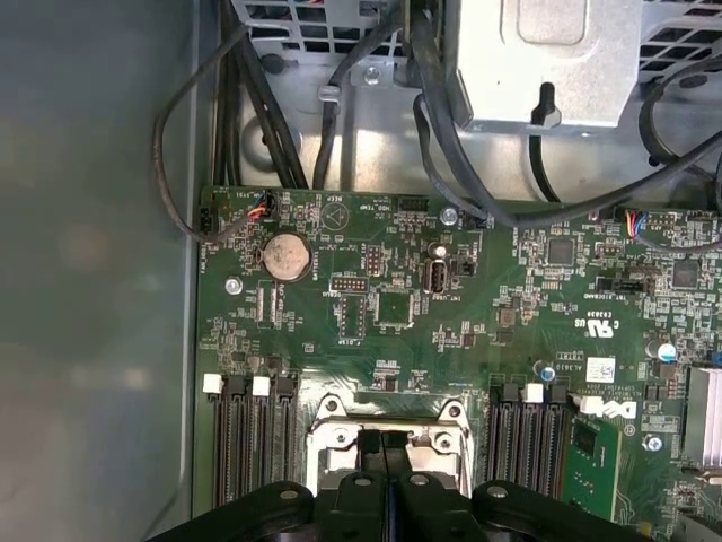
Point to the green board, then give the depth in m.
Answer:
[384,306], 0.202 m

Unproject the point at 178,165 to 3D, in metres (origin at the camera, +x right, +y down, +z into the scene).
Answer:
(-0.072, -0.044, 0.179)

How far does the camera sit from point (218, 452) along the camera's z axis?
202 mm

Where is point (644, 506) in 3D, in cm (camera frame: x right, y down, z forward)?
(13.4, 10.7, 20.7)

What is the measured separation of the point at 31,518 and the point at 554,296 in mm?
199

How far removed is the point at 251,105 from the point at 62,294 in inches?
5.29

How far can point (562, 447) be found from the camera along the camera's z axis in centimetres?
20.0

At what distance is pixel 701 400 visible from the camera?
19.6cm

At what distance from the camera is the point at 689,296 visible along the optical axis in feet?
0.664

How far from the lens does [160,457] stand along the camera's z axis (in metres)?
0.177

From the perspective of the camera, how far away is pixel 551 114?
118 millimetres

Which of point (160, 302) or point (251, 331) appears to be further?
point (251, 331)

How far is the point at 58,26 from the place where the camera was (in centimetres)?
10.2

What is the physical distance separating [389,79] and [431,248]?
0.273 ft

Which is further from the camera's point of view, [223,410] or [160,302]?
[223,410]

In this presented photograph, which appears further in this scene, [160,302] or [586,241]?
[586,241]

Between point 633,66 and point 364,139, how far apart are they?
119mm

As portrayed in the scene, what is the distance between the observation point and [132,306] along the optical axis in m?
0.148
